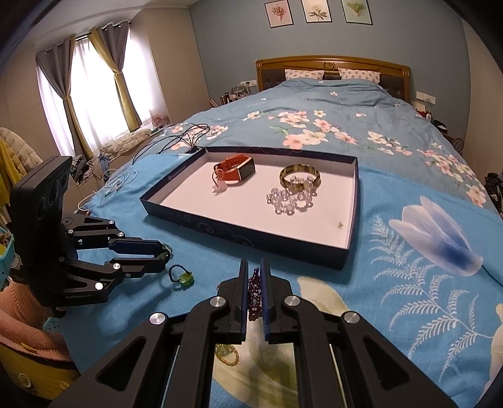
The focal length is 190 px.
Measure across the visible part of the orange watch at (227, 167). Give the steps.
True span ≈ 7.1 cm
Opposite edges: (213, 167), (254, 167)
Span in the image = 254 - 213 = 41 px
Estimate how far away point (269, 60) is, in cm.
174.9
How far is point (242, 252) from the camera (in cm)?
20.4
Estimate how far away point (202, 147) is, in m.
0.773
